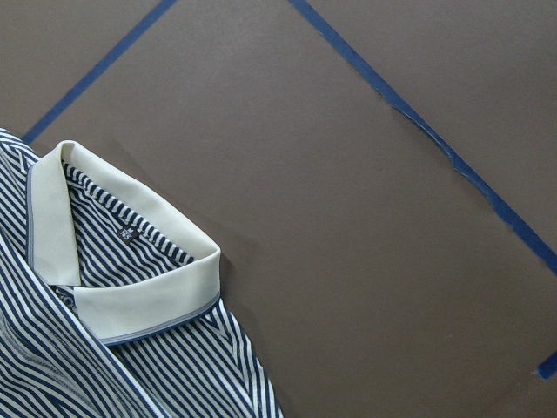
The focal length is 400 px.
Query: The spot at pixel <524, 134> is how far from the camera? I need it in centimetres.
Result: 29cm
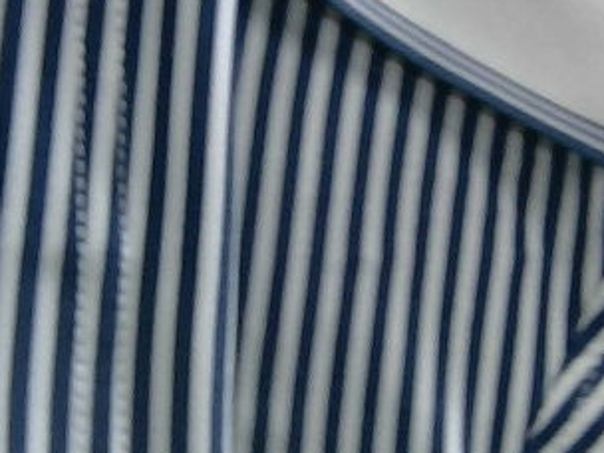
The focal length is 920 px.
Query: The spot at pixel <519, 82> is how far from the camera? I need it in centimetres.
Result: 16cm
